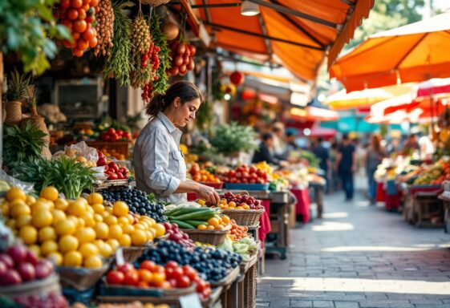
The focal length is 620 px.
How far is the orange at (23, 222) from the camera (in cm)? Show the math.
Endpoints: (16, 224), (31, 216)
Actual span ≈ 9.5 cm
Span in pixels = √((31 − 16)² + (224 − 216)²) = 17 px
Depth = focal length × actual span / span in pixels = 620 × 9.5 / 17 = 346.5 cm
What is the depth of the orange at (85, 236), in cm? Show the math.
Endpoints: (75, 235), (96, 235)
Actual span ≈ 11.6 cm
Span in pixels = 96 − 75 = 21 px
Depth = focal length × actual span / span in pixels = 620 × 11.6 / 21 = 342.5 cm
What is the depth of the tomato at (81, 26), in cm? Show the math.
Endpoints: (72, 26), (87, 26)
Actual span ≈ 9.4 cm
Span in pixels = 87 − 72 = 15 px
Depth = focal length × actual span / span in pixels = 620 × 9.4 / 15 = 388.5 cm
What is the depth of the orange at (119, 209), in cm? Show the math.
Endpoints: (112, 209), (129, 209)
Actual span ≈ 11.3 cm
Span in pixels = 129 − 112 = 17 px
Depth = focal length × actual span / span in pixels = 620 × 11.3 / 17 = 412.1 cm
